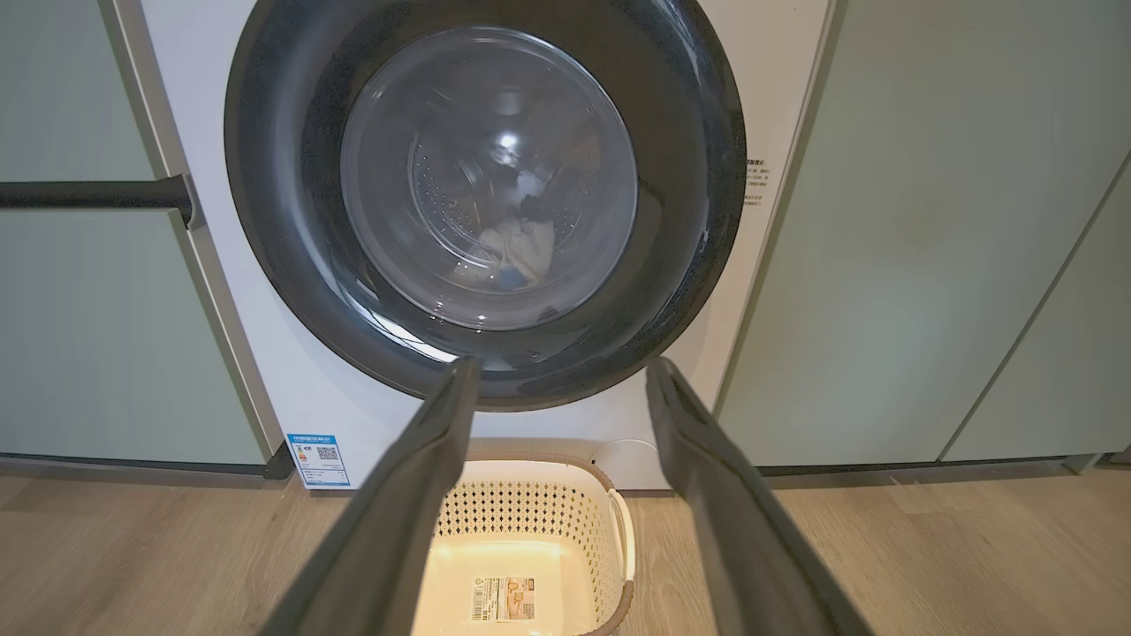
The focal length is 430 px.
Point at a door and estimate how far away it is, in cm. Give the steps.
Pixel: (697, 176)
Edges: (236, 206), (740, 206)
Size in pixels = 740 - 236 = 504 px
True size ~ 46.8 cm
Distance from the camera = focal length * true size / size in pixels = 430 * 46.8 / 504 = 39.9 cm
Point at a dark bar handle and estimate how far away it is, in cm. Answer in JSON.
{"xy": [89, 193], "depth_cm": 42.2}
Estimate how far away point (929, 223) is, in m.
0.468
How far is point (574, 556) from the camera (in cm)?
59.9
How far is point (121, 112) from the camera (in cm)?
37.8
